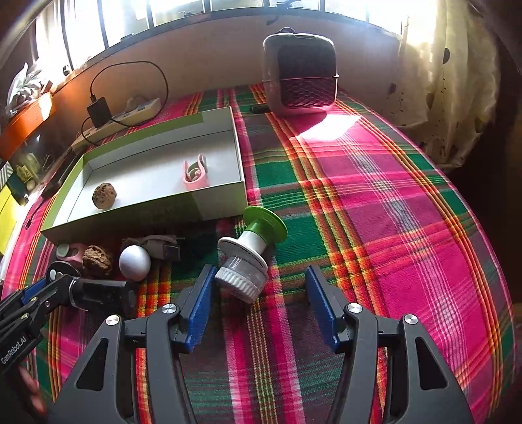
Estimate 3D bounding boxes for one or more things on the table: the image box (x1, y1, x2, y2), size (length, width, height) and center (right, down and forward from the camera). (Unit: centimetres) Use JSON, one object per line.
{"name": "green and white grinder", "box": [215, 206, 288, 304], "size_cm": [5.3, 3.3, 2.7], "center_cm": [-0.7, 2.7, 12.1]}
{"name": "white egg", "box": [119, 245, 150, 281], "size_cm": [2.4, 1.7, 2.4], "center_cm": [-8.8, 3.8, 12.0]}

